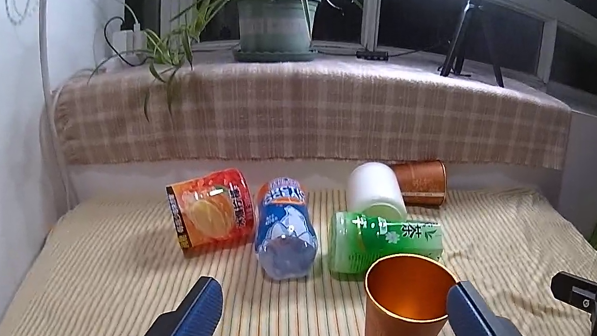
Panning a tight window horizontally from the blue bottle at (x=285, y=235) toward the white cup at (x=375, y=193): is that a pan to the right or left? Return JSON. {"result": "right"}
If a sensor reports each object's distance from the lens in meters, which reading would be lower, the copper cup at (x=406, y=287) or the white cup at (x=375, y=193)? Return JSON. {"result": "the copper cup"}
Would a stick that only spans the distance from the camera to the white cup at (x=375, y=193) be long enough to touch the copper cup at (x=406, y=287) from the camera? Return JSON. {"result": "yes"}
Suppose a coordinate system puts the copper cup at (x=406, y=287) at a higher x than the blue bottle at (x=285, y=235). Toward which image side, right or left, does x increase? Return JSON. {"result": "right"}
